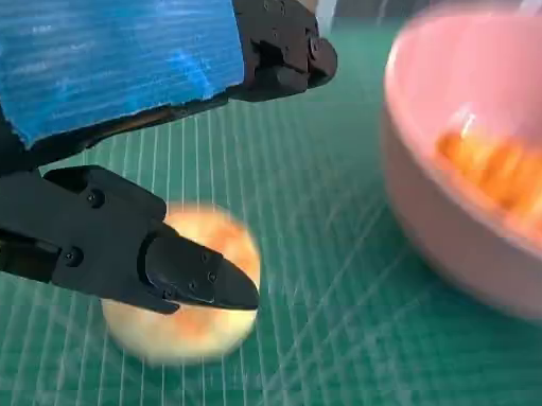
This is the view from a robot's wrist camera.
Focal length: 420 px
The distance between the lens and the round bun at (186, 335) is 17 cm.
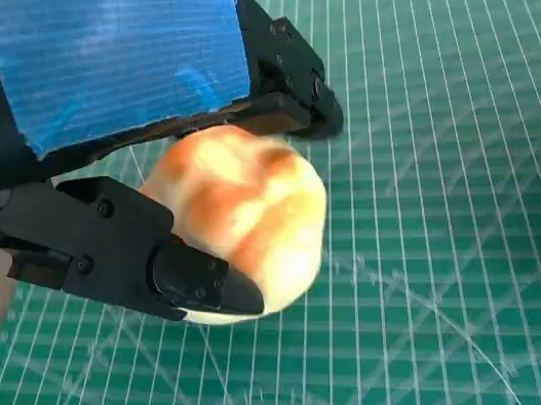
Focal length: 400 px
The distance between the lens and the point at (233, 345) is 15 cm.
